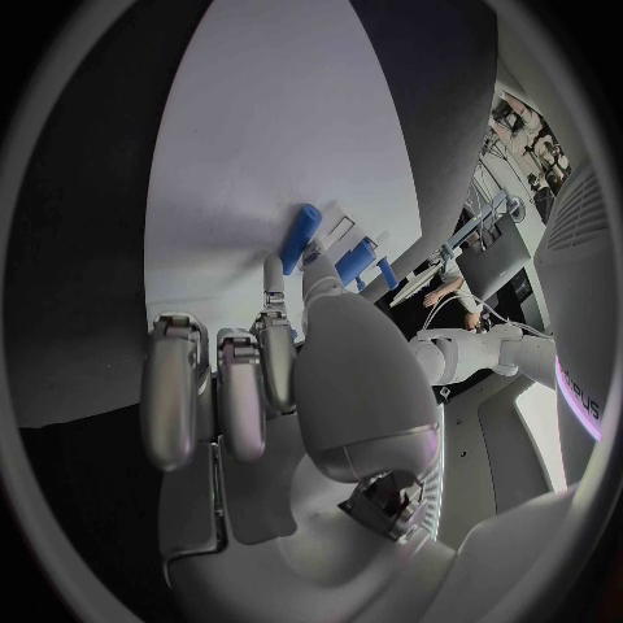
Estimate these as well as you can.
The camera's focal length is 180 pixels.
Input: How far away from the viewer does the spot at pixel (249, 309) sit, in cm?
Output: 18.0 centimeters
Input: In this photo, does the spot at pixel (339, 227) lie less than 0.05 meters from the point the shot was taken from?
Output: Nope
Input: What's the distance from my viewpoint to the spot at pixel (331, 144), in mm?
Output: 77 millimeters
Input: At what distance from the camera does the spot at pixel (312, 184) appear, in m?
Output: 0.095 meters
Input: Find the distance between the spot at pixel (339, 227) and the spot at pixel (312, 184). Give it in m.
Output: 0.036 meters
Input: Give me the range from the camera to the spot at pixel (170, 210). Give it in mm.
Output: 61 millimeters
